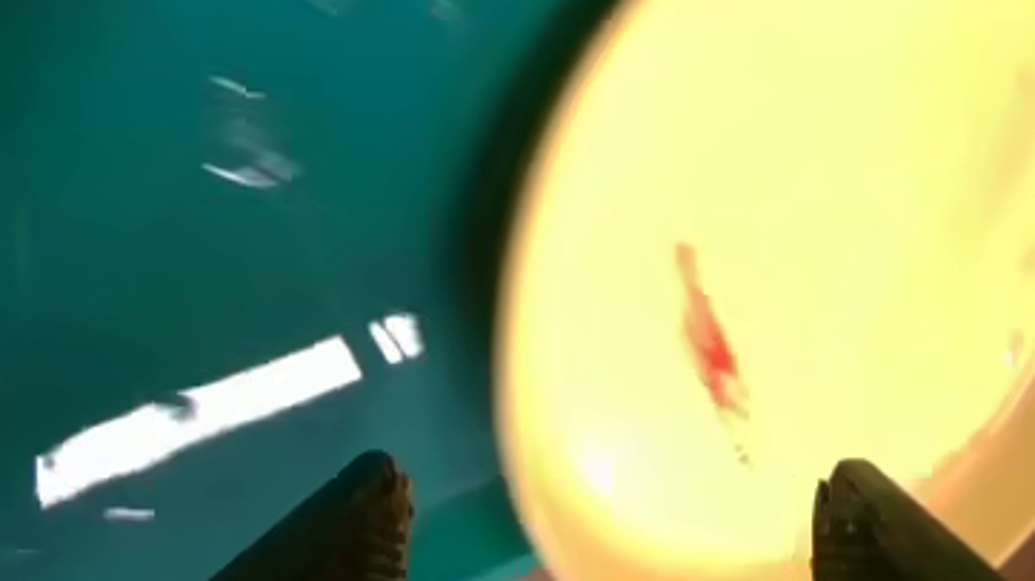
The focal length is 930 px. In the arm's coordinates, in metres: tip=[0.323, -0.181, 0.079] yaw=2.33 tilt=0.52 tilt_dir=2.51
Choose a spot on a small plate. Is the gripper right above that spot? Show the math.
Small plate: pixel (844, 238)
Spot straight below the gripper: (378, 210)
Offset right in the picture ≈ 0.104 m
Offset up in the picture ≈ -0.024 m
Picture right, in the arm's axes = (cos(yaw), sin(yaw)) = (cos(2.33), sin(2.33)) = (-0.688, 0.725)
Picture up, in the arm's axes = (-sin(yaw), cos(yaw)) = (-0.725, -0.688)
Move = offset right × picture right + offset up × picture up = 0.104 × (-0.688, 0.725) + (-0.024) × (-0.725, -0.688) = (-0.054, 0.092) m
Goal = tip + move = (0.323, -0.181) + (-0.054, 0.092) = (0.269, -0.089) m
Distance to move = √((-0.054)² + 0.092²) = 0.107 m
Lined up (within 0.02 m)? 0.107 ≥ 0.02, so no
